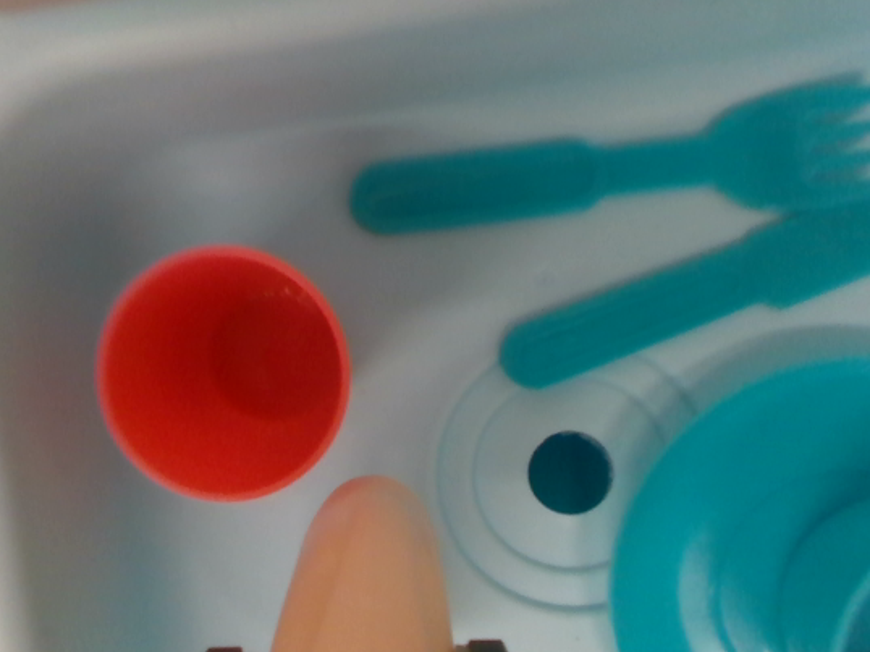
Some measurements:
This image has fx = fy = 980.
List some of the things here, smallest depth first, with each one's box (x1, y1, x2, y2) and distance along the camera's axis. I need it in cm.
- teal plastic fork: [351, 76, 870, 235]; 20.1 cm
- teal plastic knife: [500, 202, 870, 388]; 20.4 cm
- red cup: [99, 246, 349, 502]; 21.0 cm

